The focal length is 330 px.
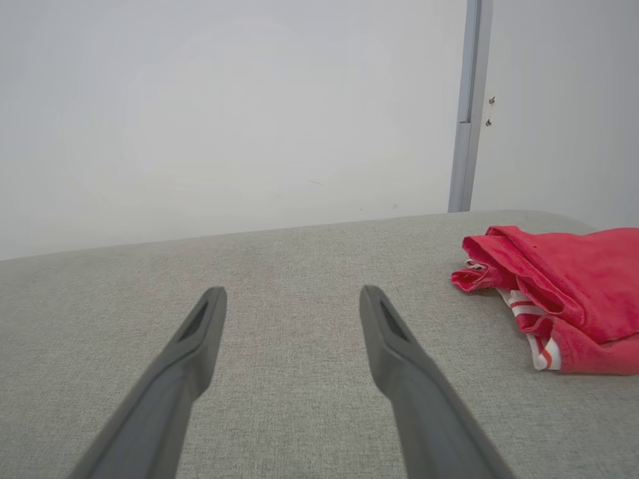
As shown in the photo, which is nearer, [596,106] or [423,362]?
[423,362]

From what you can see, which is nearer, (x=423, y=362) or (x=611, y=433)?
(x=423, y=362)

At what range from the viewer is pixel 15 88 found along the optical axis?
0.494 metres

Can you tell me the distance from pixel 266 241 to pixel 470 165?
1.478 feet

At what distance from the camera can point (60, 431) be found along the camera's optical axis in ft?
0.670

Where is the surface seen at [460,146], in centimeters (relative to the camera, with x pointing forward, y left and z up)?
(63.5, -25.8, 17.3)

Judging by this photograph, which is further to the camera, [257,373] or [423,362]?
[257,373]

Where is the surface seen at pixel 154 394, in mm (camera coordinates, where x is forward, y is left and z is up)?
(67, 35, -33)

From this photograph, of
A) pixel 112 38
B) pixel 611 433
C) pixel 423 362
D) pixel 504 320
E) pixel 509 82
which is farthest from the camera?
pixel 509 82

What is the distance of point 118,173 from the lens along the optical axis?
0.579 metres

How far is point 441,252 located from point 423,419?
324mm

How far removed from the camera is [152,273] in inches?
14.55

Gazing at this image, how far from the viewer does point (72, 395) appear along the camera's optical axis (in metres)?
0.227

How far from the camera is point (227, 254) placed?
39.4 centimetres

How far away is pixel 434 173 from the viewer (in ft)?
2.072

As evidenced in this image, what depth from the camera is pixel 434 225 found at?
1.428ft

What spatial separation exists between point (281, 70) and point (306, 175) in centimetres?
18.3

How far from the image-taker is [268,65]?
1.725 feet

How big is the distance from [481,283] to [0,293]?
1.803 feet

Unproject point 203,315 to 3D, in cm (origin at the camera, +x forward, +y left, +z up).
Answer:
(9.0, 3.3, -2.2)

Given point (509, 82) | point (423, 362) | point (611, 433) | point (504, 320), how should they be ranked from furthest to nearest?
1. point (509, 82)
2. point (504, 320)
3. point (611, 433)
4. point (423, 362)

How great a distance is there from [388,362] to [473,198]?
2.277 feet

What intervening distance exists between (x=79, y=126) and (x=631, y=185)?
1.082m
